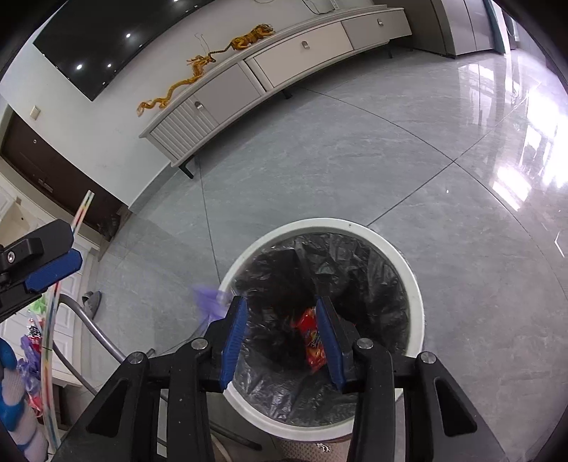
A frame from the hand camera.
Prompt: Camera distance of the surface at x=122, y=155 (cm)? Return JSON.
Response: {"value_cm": 107.3}

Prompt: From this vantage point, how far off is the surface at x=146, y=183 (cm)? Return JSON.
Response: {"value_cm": 130.8}

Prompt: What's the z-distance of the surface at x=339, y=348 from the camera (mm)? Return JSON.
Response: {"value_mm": 76}

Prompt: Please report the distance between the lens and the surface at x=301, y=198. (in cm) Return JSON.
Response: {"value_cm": 65.5}

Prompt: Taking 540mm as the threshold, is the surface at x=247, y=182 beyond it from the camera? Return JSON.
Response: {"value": true}

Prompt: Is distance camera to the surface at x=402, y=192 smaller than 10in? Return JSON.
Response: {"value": false}

